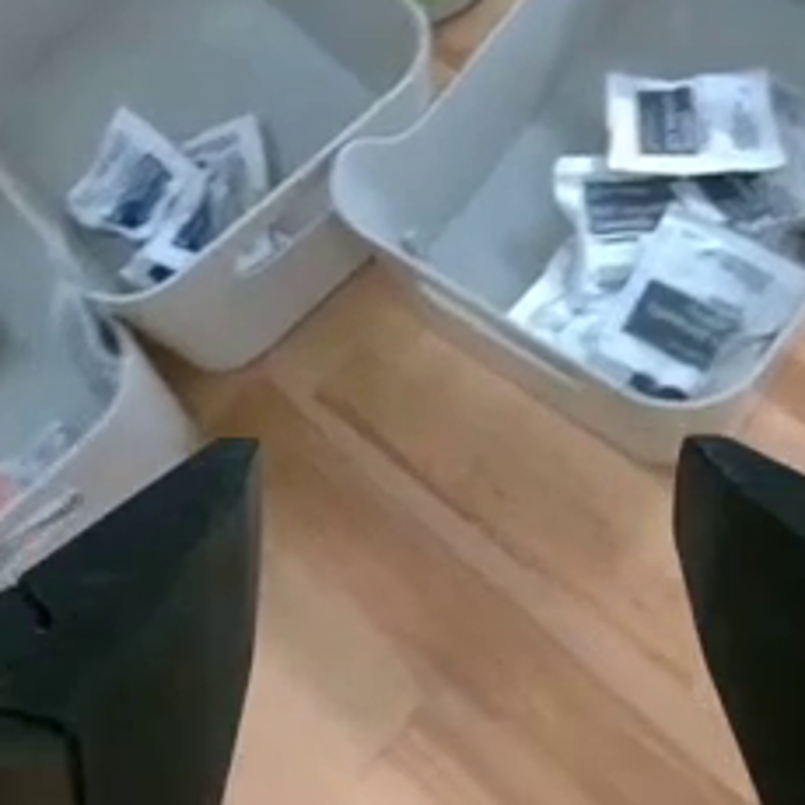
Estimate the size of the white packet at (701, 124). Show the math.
Actual size ≈ 5.6 cm
Edges: (606, 127), (774, 122)
Size in the image = √((774 - 606)² + (127 - 122)²) = 168 px
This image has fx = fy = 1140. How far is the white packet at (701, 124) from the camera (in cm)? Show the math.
Depth = focal length · actual size / size in the image = 1140 · 5.6 / 168 = 38.0 cm
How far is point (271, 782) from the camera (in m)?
0.343
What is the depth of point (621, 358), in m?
0.357
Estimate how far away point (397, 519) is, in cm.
37.1
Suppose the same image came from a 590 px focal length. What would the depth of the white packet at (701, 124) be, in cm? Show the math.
Depth = focal length · actual size / size in the image = 590 · 5.6 / 168 = 19.7 cm
